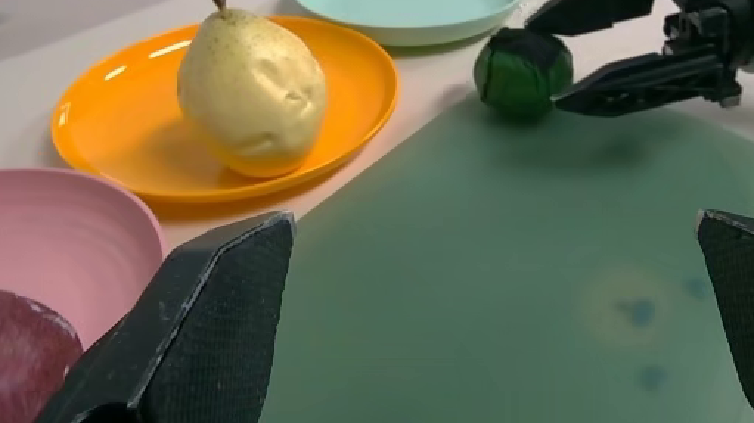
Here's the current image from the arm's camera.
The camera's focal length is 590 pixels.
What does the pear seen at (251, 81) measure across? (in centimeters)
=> approx. 7 cm
